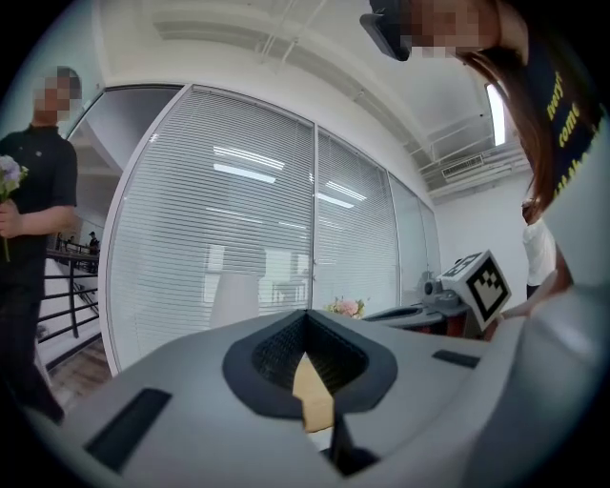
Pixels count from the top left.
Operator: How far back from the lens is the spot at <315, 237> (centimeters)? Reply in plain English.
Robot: Maybe 86.2 cm.
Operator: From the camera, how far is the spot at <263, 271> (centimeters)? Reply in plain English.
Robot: 70.3 cm, roughly.
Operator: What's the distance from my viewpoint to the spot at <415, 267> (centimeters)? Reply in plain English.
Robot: Maybe 158.2 cm.
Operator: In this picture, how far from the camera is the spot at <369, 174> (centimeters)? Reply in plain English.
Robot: Approximately 131.8 cm.
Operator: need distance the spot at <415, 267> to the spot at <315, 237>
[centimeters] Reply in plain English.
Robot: Somewhere around 157.2 cm.
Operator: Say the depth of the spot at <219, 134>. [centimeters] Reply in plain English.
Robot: Approximately 65.9 cm.
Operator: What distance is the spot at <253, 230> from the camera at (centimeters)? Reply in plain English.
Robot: Estimated at 70.5 cm.
